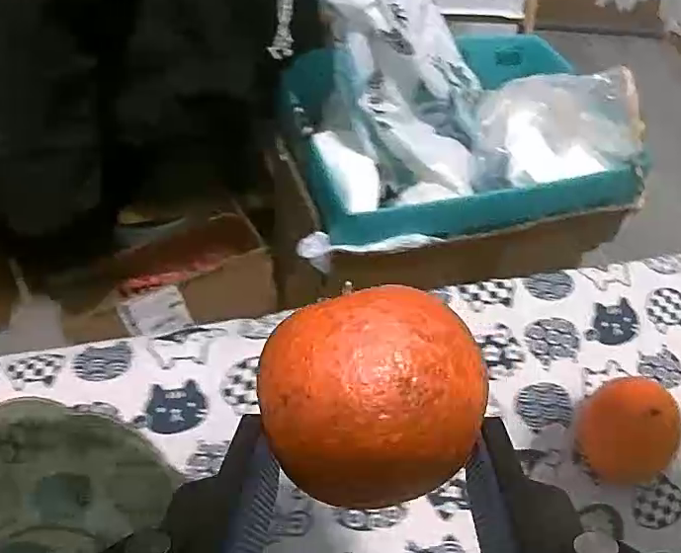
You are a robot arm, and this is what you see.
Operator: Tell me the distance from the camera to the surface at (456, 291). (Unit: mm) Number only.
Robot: 402
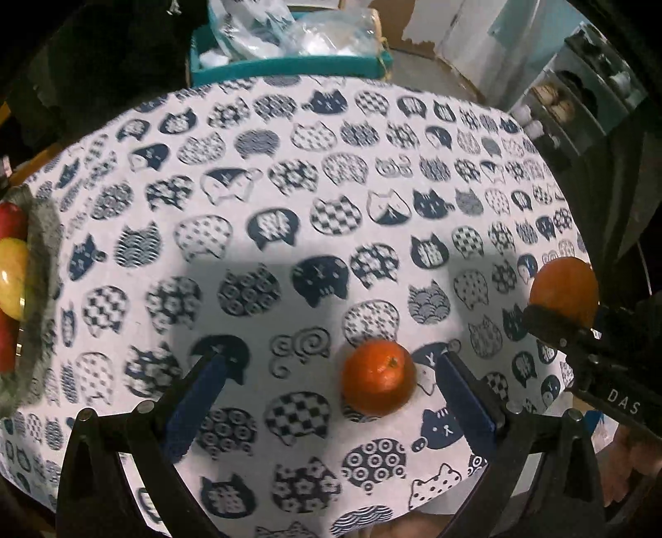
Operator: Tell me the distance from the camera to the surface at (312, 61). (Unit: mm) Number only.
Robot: 291
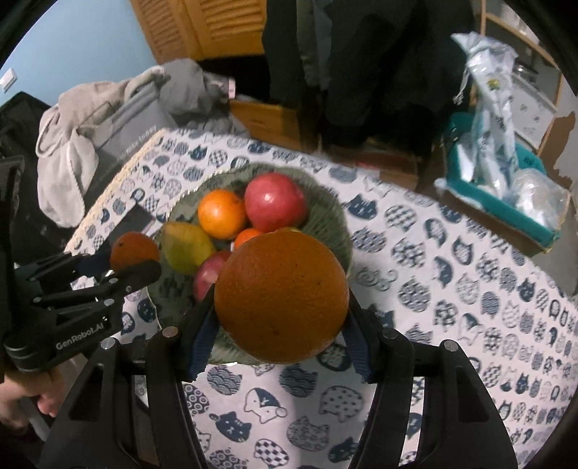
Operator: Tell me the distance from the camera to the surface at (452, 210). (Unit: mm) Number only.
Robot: 229
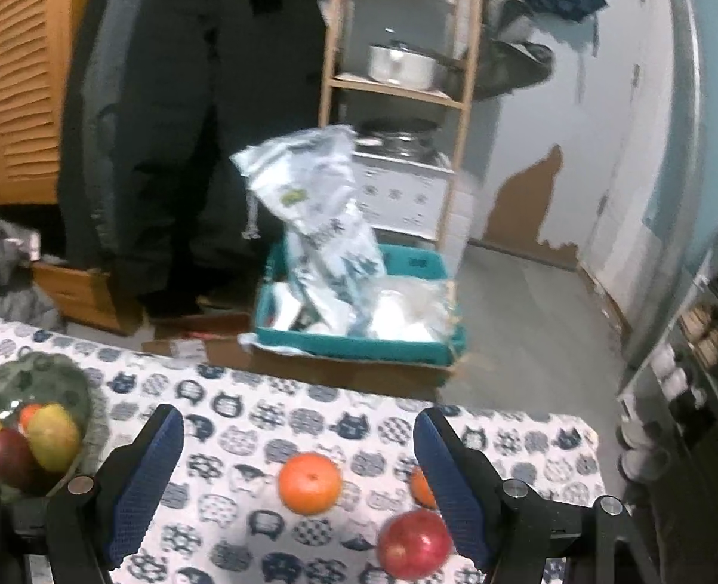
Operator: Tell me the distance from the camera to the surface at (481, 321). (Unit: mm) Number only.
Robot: 1268
